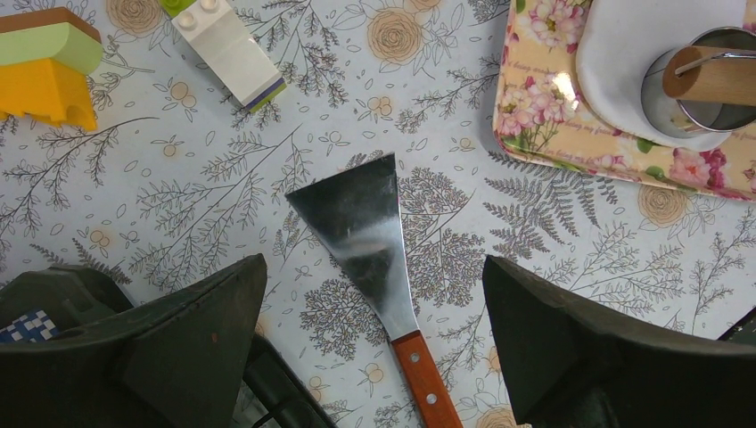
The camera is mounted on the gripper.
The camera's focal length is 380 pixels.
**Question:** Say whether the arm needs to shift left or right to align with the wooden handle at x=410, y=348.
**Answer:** Right

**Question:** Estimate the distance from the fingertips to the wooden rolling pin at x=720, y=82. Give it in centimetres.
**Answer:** Roughly 23.2 cm

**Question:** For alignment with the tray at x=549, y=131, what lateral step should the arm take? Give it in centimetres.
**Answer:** Right 12.7 cm

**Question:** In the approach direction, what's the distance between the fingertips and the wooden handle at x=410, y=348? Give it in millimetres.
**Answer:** Roughly 21 mm

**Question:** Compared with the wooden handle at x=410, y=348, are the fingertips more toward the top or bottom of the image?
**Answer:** Top

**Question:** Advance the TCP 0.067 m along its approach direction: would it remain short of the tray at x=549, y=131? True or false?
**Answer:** True

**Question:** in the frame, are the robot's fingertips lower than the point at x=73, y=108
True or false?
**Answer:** True

